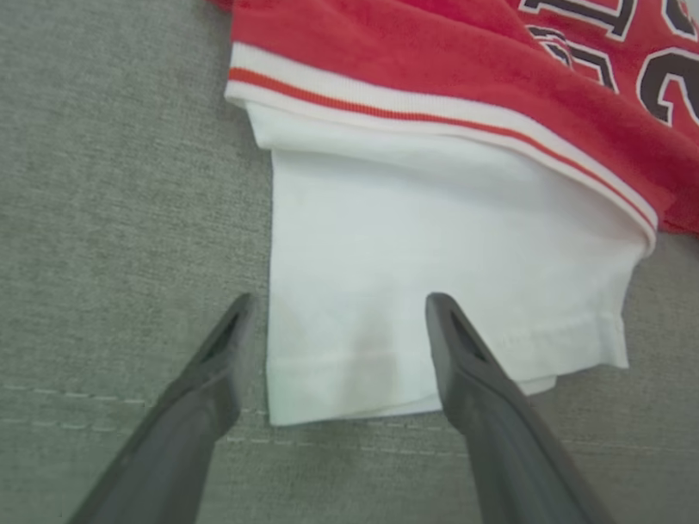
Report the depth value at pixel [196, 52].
Around 122 mm

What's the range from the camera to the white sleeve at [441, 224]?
Around 131 mm

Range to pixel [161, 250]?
Around 104 mm

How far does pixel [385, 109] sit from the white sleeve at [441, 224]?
Around 38 mm

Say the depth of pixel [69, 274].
Around 96 mm

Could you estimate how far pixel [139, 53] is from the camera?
Around 115 mm

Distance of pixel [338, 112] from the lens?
Around 118 mm

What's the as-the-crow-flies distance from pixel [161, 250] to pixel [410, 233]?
Around 70 mm

